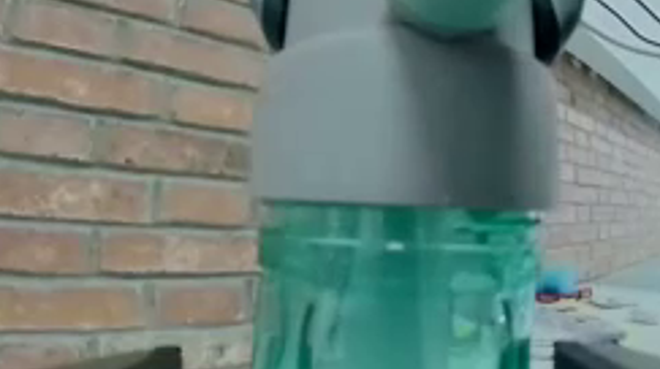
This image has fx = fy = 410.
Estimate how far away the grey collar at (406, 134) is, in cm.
7.1
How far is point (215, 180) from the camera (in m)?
0.475
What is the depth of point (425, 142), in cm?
6.7
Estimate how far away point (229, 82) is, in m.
0.497
